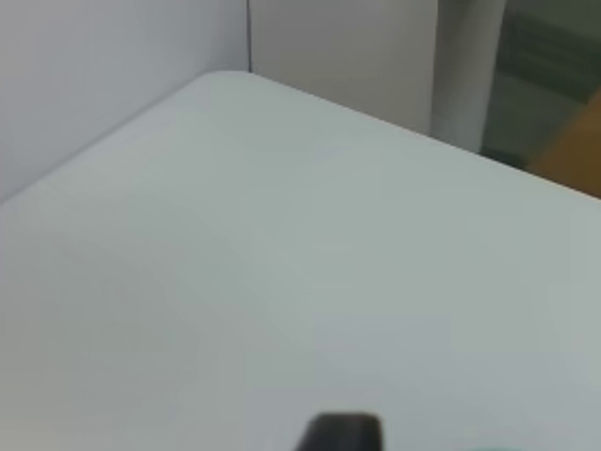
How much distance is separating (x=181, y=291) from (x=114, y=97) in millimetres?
152

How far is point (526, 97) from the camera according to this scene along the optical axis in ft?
7.178

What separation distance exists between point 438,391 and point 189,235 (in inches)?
6.63

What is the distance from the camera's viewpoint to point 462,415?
0.598 metres

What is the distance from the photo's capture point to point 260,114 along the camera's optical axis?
80.9 cm

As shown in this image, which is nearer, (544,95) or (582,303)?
(582,303)

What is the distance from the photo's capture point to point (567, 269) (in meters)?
0.697

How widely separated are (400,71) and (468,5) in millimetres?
439

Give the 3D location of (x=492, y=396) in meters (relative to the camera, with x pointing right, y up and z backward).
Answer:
(0.090, -0.081, -0.610)

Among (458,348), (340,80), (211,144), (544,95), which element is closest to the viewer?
(458,348)

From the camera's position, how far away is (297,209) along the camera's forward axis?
0.729 meters

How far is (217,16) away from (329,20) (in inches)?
6.70

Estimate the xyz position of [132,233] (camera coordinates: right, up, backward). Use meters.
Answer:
(-0.087, -0.004, -0.699)

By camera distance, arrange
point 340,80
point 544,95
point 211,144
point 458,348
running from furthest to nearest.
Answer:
point 544,95 > point 340,80 > point 211,144 > point 458,348

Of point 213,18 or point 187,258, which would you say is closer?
point 187,258

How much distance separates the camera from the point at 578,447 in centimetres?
58.4

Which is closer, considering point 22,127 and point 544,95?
point 22,127

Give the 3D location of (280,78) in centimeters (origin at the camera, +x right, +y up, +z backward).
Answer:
(-1.5, 10.6, -94.2)

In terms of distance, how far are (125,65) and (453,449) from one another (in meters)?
0.313

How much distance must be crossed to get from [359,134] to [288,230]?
4.45 inches

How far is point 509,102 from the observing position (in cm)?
216.9

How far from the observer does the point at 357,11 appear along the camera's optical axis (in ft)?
3.349

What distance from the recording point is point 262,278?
2.215ft
